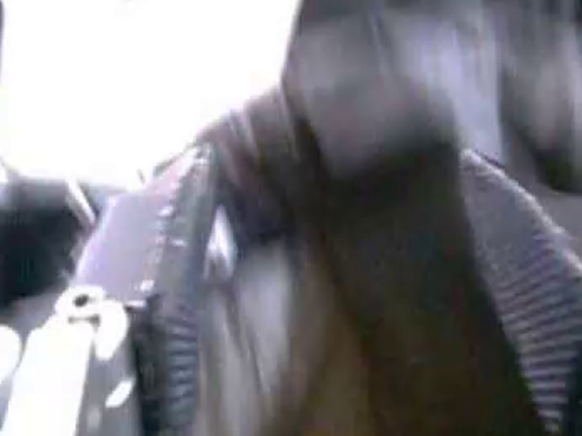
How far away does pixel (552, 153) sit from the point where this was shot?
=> ~33.7 centimeters
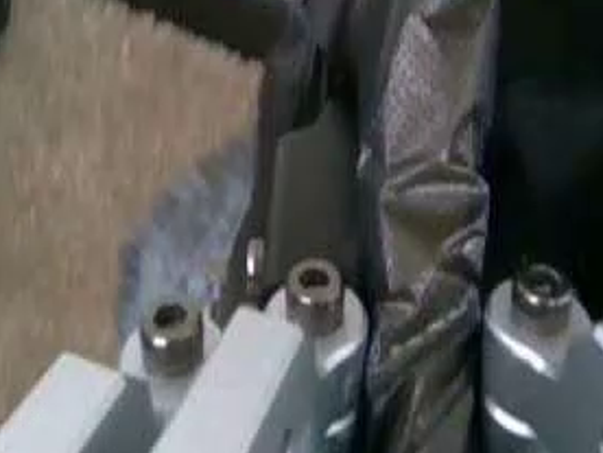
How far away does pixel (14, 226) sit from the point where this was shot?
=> ~36.8 centimeters
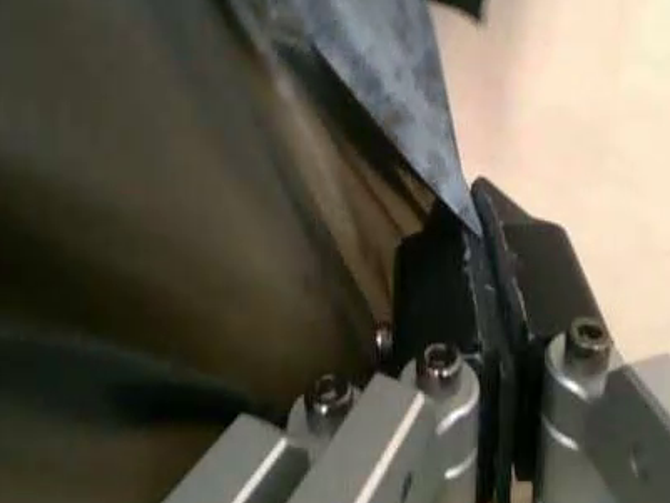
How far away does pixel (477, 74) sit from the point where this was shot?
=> ~30.0 centimeters
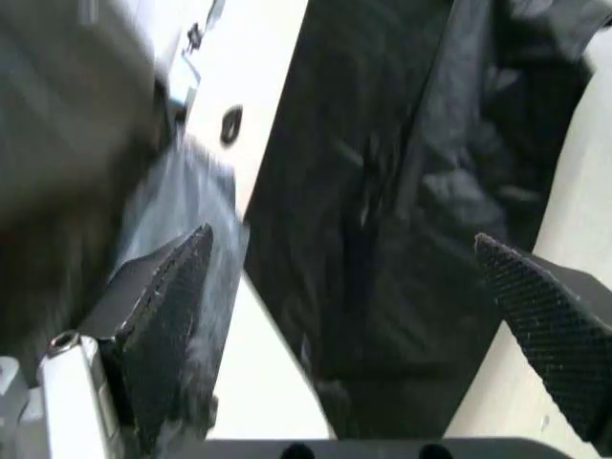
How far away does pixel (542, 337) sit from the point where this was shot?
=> ~8.7 centimeters
